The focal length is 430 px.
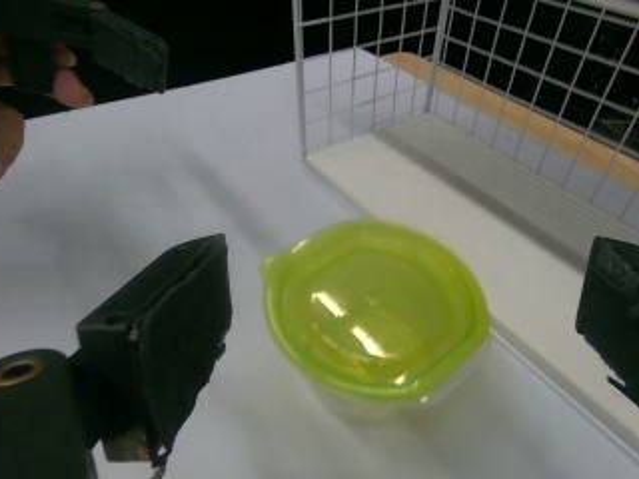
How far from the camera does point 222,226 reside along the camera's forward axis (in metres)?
0.338

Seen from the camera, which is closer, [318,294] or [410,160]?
[318,294]

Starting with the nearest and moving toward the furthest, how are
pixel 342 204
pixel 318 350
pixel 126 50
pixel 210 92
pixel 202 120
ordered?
1. pixel 318 350
2. pixel 126 50
3. pixel 342 204
4. pixel 202 120
5. pixel 210 92

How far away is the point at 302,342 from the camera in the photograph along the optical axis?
0.192 meters

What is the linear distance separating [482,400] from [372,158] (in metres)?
0.221

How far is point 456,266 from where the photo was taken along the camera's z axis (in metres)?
0.219

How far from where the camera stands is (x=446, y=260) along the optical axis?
0.732 ft

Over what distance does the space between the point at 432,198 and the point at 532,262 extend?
0.091 m

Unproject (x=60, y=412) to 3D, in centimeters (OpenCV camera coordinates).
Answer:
(-3.2, 2.1, 5.7)

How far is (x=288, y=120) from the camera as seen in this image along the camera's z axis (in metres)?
0.457

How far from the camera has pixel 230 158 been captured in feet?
1.326

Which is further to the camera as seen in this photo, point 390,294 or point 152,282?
point 390,294

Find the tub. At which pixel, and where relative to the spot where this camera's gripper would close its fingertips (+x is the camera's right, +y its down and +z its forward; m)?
(378,308), offset (0.010, 0.025, 0.100)

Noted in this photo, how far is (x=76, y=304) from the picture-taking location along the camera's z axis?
285 mm

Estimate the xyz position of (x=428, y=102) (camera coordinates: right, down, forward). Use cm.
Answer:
(11.4, -14.3, 44.4)

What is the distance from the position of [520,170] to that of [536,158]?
1.18 inches

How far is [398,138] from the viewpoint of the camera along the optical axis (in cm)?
40.3

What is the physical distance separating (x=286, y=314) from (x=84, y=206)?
9.23 inches
